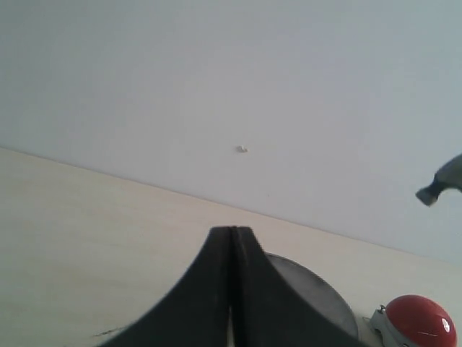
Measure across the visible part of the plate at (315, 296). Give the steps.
Real size ≈ 16.3 cm
Edge pixels: (269, 253), (357, 326)
Size in the image = √((357 - 269)² + (326 - 253)²) = 114 px
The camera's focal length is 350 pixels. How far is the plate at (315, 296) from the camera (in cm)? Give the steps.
Distance = focal length · real size / size in the image = 350 · 16.3 / 114 = 50.0 cm
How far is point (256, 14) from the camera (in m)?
0.589
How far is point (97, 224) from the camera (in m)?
0.525
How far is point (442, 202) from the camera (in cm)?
76.4
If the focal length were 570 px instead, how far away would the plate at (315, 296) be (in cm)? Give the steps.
Distance = focal length · real size / size in the image = 570 · 16.3 / 114 = 81.5 cm
